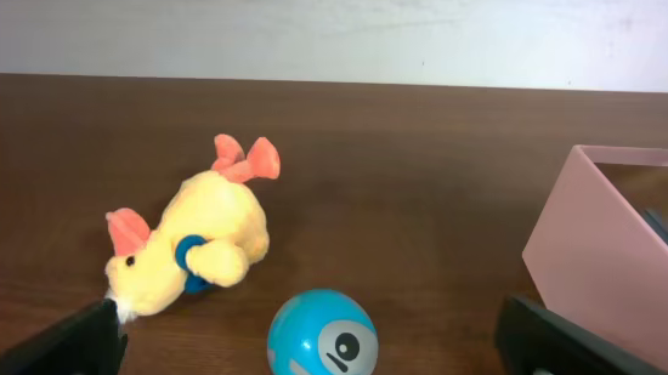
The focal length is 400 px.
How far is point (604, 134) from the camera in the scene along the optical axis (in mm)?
496

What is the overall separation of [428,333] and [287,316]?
108 mm

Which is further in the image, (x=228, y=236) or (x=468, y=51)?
(x=468, y=51)

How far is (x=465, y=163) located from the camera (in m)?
0.429

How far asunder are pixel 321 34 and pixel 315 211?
316 mm

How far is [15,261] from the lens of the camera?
0.937ft

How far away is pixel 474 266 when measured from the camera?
0.309m

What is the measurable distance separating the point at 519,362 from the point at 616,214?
0.180 m

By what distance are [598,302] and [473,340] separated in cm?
7.5

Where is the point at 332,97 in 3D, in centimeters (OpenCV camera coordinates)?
(-0.3, -12.5, 54.8)

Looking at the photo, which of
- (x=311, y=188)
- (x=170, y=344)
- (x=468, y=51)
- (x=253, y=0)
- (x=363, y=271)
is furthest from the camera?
(x=468, y=51)

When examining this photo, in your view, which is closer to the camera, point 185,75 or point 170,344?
point 170,344

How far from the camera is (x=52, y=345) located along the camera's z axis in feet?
0.226

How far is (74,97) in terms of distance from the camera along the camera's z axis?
1.707 ft

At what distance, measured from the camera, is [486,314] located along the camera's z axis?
0.275 meters

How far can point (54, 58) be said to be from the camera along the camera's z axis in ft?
1.883

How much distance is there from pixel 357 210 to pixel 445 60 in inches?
13.23

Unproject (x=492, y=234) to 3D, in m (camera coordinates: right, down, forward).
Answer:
(0.133, 0.040, 0.340)

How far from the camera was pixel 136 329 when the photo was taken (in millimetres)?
248

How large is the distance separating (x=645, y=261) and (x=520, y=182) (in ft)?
0.669

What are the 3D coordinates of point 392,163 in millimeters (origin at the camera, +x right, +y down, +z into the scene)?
(62, -26, 422)

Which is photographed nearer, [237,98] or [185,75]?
[237,98]

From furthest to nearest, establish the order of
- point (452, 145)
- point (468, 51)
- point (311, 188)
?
point (468, 51), point (452, 145), point (311, 188)
